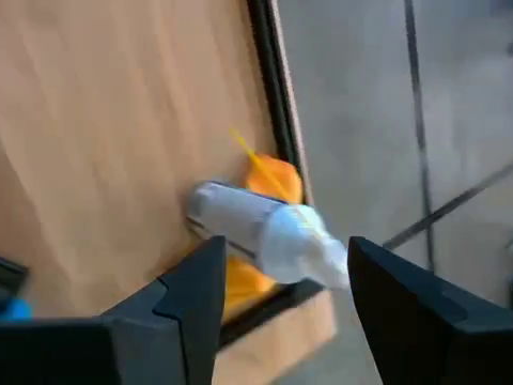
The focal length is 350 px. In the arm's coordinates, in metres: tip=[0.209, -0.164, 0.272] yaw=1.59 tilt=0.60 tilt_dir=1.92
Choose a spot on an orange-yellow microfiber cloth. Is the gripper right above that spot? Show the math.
Orange-yellow microfiber cloth: at (274, 176)
Where the gripper would land: (117, 169)
Gap right in the picture ≈ 0.173 m
Gap up in the picture ≈ -0.017 m
Picture right, in the arm's axes = (cos(yaw), sin(yaw)) = (cos(1.59), sin(1.59)) = (-0.019, 1.000)
Picture up, in the arm's axes = (-sin(yaw), cos(yaw)) = (-1.000, -0.019)
Move = gap right × picture right + gap up × picture up = 0.173 × (-0.019, 1.000) + (-0.017) × (-1.000, -0.019) = (0.014, 0.173) m
New position = tip + move = (0.209, -0.164) + (0.014, 0.173) = (0.223, 0.009) m
Length of the move = √(0.014² + 0.173²) = 0.174 m
Lined up (within 0.02 m)? 0.174 ≥ 0.02, so no
